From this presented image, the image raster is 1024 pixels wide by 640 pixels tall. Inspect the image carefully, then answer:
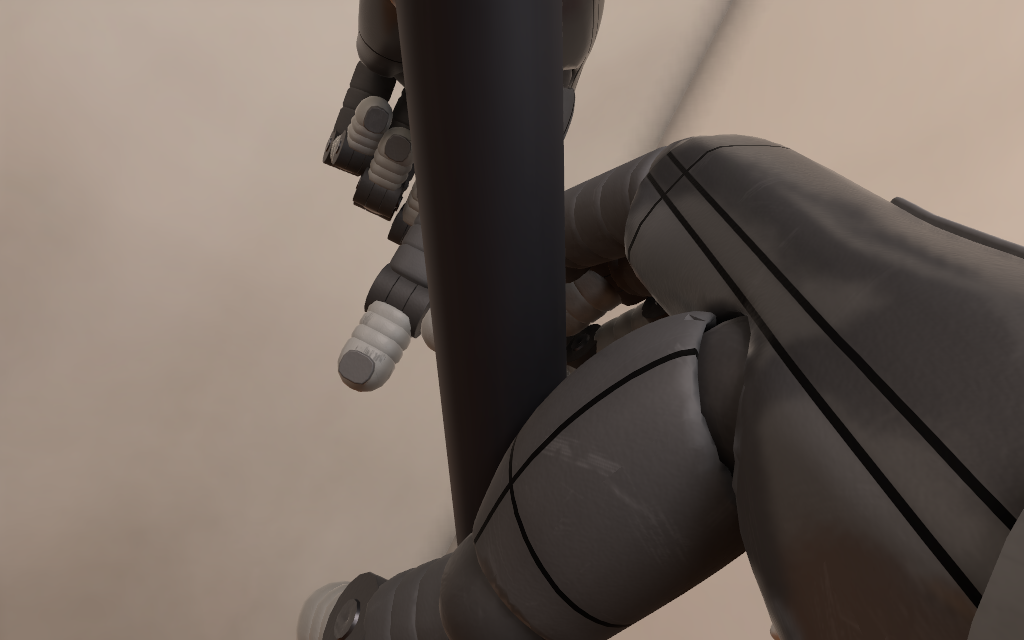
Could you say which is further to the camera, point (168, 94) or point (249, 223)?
point (249, 223)

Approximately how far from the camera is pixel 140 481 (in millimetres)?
648

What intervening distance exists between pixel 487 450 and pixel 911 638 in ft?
0.169

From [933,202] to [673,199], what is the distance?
57.6 centimetres

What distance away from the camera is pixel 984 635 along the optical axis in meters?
0.046

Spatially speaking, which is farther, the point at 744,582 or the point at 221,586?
the point at 221,586

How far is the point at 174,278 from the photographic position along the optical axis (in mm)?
593

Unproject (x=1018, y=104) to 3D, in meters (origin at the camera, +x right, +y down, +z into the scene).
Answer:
(0.356, -0.152, 0.568)

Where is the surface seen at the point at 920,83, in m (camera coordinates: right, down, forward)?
(0.315, -0.182, 0.623)

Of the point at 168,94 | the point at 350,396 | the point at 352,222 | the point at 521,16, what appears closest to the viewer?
the point at 521,16

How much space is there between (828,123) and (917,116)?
72 mm

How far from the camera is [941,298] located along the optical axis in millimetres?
63

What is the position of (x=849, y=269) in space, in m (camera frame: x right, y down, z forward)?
(0.029, -0.004, 0.070)

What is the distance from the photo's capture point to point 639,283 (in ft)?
0.502

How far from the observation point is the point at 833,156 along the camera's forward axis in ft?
2.172

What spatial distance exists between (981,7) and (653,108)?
0.279 metres

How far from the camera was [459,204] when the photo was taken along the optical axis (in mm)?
80

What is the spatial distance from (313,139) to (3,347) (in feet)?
0.841

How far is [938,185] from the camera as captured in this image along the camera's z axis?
0.595 m

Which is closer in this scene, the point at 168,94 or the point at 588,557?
the point at 588,557

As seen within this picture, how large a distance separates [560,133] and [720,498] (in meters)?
0.038

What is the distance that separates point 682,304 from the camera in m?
0.094

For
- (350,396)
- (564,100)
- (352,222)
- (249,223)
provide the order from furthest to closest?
(350,396) > (352,222) > (249,223) > (564,100)
